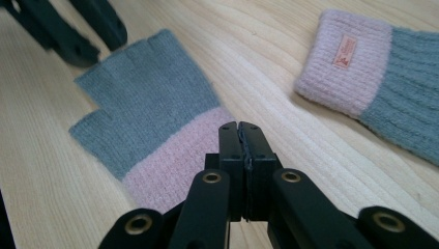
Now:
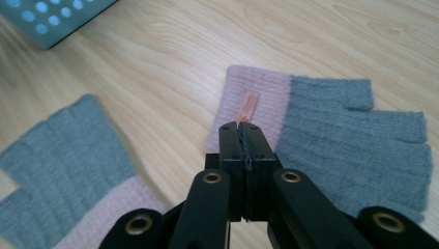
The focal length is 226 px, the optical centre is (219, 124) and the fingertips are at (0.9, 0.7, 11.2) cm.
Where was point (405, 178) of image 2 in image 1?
out of view
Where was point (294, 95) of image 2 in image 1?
[395, 45]
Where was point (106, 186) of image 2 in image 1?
[191, 112]
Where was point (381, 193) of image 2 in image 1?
out of view
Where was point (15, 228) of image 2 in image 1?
[98, 142]
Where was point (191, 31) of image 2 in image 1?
out of view
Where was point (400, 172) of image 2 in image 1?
out of view
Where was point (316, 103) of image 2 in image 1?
[419, 56]
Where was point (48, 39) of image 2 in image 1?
out of view
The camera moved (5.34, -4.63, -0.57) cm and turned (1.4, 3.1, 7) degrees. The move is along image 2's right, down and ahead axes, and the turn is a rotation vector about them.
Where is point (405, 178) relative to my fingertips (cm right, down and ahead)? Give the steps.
Match in image 1: out of view, so can't triangulate
Estimated depth: about 15.2 cm
Right of the camera: about 12.7 cm
Down from the camera: about 3.7 cm
From the fingertips = (right, down, depth) - fingertips = (12.7, 3.7, 15.2) - (0.9, 0.7, 11.2) = (11.8, 3.0, 4.0) cm
Between the fingers? no
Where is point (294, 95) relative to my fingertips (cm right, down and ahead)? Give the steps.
Match in image 1: (395, 45)
Lens distortion: small
With the camera's turn undone = (395, 45) rotated by (-1.4, -3.1, -7) degrees = (365, 35)
Parallax in x = 365 - 294 = 71 px
Pixels from centre = 365 - 219 = 146 px
Depth = (focal length * move right - pixels from centre * move ahead) / parallax = (226 * 5.34 - 146 * (-0.57)) / 71 = (1206.84 - (-83.22)) / 71 = 1290.06 / 71 = 18.2 cm
Right of the camera = (x - centre x) * depth / focal length = (294 - 219) * 18.2 / 226 = 6.0 cm
Down from the camera = (y - centre y) * depth / focal length = (95 - 124) * 18.2 / 226 = -2.3 cm
From the fingertips = (right, down, depth) - fingertips = (6.0, -2.3, 18.2) - (0.9, 0.7, 11.2) = (5.1, -3.0, 7.0) cm
Between the fingers? no
